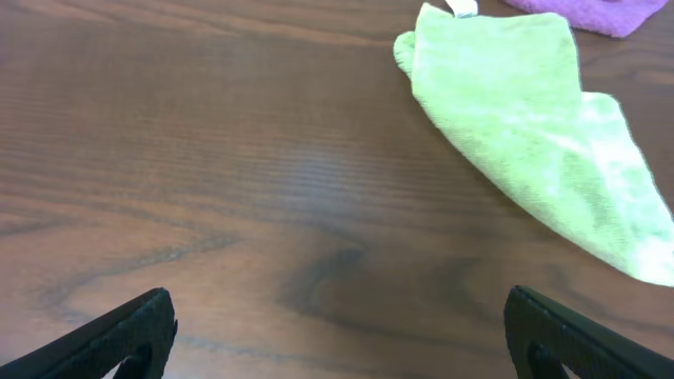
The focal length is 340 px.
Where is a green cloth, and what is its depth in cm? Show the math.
Pixel: (539, 132)
Opposite edges: (465, 19), (626, 273)
Apparent size = sqrt((626 - 465)**2 + (273 - 19)**2) = 301 px
Actual size ~ 23.0 cm
Distance = focal length * actual size / apparent size = 340 * 23.0 / 301 = 26.0 cm
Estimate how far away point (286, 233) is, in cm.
22.2
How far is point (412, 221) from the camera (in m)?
0.233
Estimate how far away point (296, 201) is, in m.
0.232
